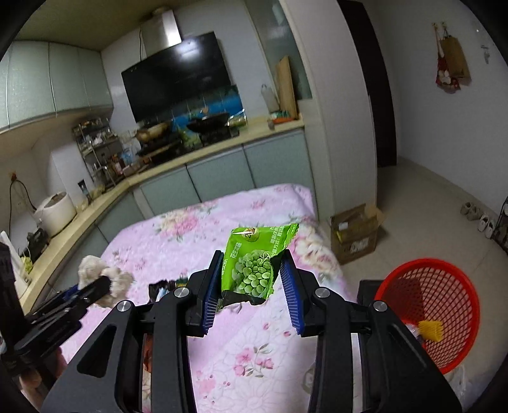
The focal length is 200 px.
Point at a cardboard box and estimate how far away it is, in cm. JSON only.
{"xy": [355, 227], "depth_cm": 95.1}
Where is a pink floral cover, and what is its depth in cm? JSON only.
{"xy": [253, 363], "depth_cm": 18.3}
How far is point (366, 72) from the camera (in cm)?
138.3
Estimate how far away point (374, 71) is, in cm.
136.7
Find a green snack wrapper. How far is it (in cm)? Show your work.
Position in the image: (251, 264)
Edges: (225, 251), (278, 272)
Apparent span = sqrt((278 - 225)^2 + (272 - 251)^2) = 57 px
Real span ≈ 3.3 cm
Depth = focal length * real span / apparent span = 200 * 3.3 / 57 = 11.6 cm
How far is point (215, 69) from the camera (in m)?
1.21
